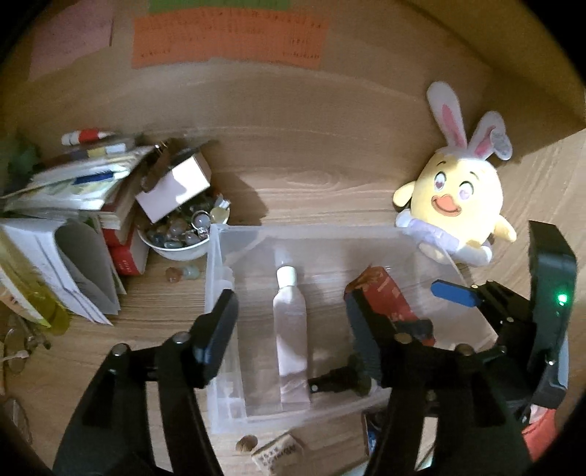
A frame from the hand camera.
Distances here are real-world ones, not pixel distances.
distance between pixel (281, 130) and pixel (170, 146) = 130 millimetres
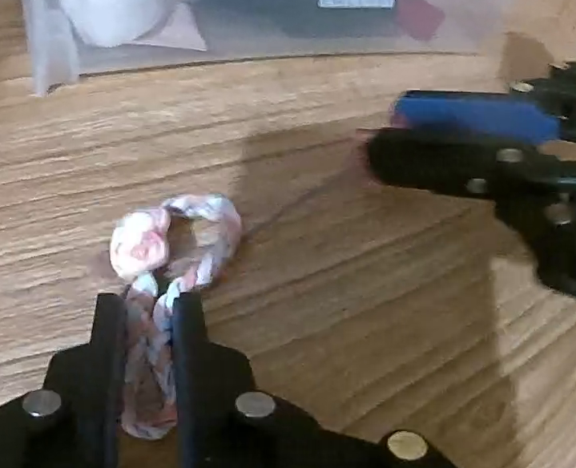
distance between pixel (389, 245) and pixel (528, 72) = 197 millimetres
